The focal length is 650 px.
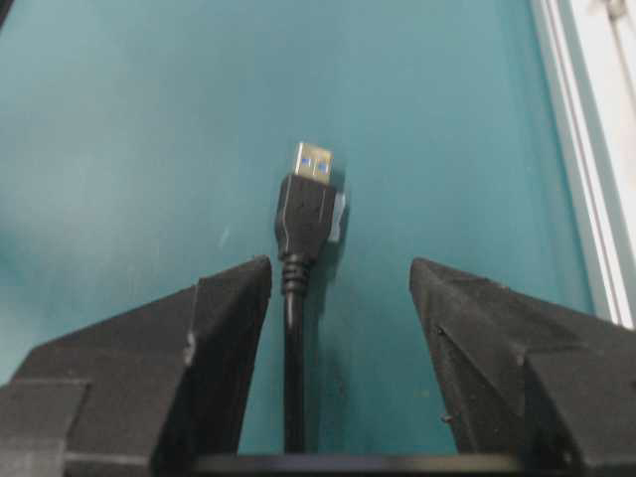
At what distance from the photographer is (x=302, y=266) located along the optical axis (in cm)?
18.5

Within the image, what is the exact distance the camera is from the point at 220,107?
22.1cm

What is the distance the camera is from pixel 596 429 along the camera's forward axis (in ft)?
0.228

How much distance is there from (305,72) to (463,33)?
6.3 cm

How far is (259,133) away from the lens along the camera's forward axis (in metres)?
0.216

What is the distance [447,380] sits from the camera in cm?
13.0

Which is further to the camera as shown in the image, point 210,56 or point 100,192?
point 210,56

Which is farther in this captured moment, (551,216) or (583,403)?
(551,216)

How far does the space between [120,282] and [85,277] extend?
1.0 centimetres

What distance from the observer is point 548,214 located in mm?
205

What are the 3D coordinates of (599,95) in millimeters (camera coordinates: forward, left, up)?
(197, -87, 46)

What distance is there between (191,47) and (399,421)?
5.90 inches

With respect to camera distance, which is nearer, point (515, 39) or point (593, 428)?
point (593, 428)

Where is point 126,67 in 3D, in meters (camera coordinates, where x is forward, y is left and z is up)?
(0.228, 0.066, 0.064)

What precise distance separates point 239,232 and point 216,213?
0.010m

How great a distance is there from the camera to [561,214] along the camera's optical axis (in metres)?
0.205

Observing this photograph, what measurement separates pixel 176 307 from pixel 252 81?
14.3cm

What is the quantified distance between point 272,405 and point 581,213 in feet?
0.366

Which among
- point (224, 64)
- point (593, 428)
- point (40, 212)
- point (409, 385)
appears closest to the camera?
point (593, 428)

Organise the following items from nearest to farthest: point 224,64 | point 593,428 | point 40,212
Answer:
point 593,428 < point 40,212 < point 224,64

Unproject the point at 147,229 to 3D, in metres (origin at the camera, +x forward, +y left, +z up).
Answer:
(0.198, 0.051, 0.006)

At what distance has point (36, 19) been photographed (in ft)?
0.780

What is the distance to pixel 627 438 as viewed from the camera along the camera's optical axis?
2.67 inches
